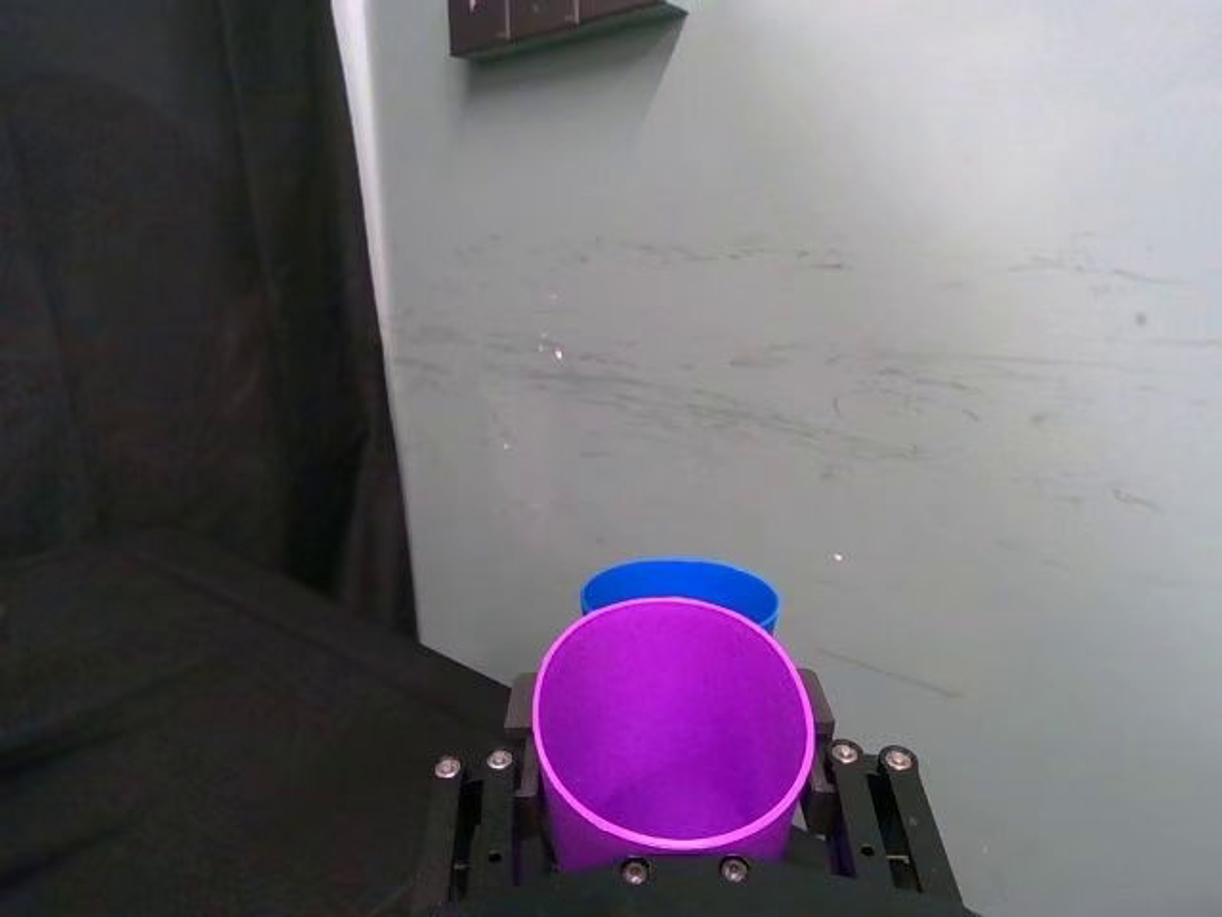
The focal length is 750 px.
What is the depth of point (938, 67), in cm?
51.3
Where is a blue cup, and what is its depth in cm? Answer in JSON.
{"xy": [663, 577], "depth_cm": 27.5}
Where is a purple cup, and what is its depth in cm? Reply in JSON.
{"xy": [673, 711], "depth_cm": 16.9}
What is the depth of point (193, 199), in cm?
77.1
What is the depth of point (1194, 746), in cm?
49.8
